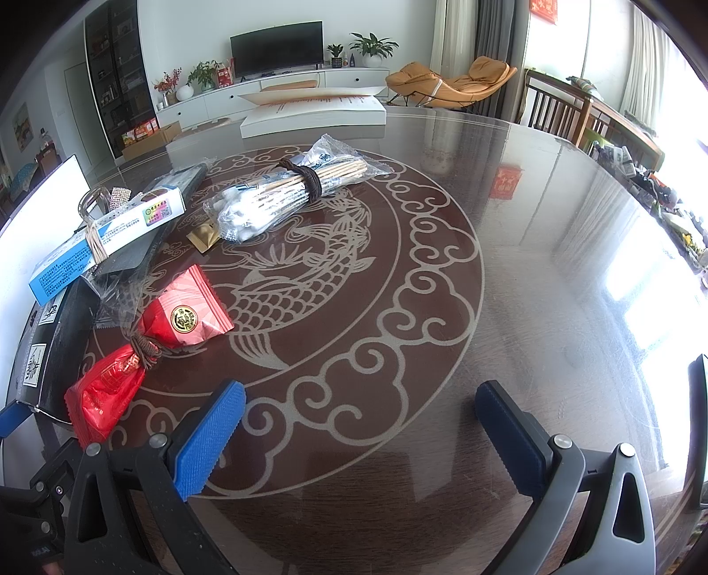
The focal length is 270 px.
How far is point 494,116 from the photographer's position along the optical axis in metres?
1.77

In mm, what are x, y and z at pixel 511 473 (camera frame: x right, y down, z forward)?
(52, 57, 68)

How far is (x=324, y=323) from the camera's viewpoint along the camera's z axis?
0.14 meters

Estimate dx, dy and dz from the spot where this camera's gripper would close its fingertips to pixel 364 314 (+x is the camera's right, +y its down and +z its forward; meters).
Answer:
(0.002, -0.031, 0.011)

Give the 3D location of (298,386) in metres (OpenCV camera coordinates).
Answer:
(-0.027, 0.037, 0.118)

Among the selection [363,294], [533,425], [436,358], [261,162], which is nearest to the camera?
[533,425]

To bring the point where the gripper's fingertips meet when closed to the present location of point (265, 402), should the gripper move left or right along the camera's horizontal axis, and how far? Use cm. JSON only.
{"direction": "left", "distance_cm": 4.2}

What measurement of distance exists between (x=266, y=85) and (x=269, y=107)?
2.41 metres

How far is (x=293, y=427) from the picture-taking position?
107 millimetres

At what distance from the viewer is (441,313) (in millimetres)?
141

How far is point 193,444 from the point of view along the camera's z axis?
0.06 meters

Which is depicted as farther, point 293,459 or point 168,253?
point 168,253

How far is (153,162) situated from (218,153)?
16.5 cm

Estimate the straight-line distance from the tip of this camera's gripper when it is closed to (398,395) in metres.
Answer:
0.02

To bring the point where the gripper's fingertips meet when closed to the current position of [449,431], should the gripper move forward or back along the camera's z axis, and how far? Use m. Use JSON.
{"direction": "back", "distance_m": 0.024}

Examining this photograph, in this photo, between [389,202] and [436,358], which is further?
[389,202]

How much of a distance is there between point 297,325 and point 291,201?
8.9 cm

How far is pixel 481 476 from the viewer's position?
91 millimetres

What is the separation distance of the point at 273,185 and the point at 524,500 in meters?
0.23

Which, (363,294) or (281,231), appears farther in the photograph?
(281,231)

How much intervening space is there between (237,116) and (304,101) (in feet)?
8.36

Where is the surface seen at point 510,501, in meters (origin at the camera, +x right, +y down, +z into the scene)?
(0.067, 0.087, 0.082)

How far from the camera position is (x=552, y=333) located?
0.13 m

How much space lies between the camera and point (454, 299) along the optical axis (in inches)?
5.76

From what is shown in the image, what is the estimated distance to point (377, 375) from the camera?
0.398 ft

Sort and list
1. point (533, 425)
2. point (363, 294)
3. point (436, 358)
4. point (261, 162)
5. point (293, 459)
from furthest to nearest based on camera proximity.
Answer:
point (261, 162), point (363, 294), point (436, 358), point (293, 459), point (533, 425)

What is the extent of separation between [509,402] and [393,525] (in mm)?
67
